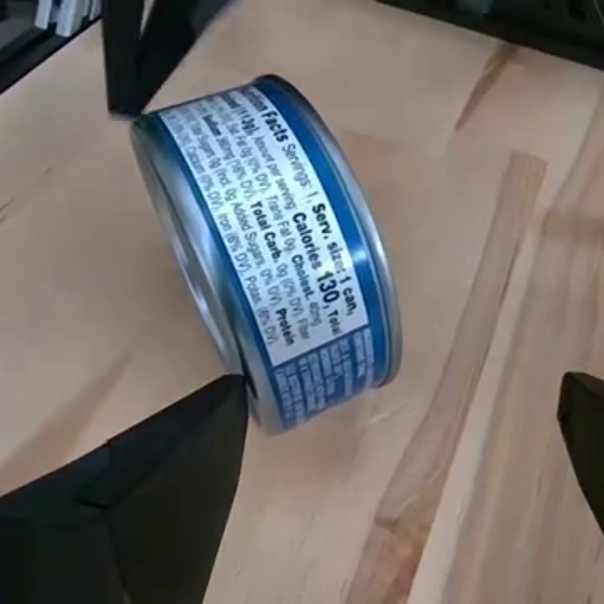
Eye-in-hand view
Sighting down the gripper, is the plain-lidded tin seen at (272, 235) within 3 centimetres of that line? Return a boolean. false
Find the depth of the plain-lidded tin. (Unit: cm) 11.1 centimetres
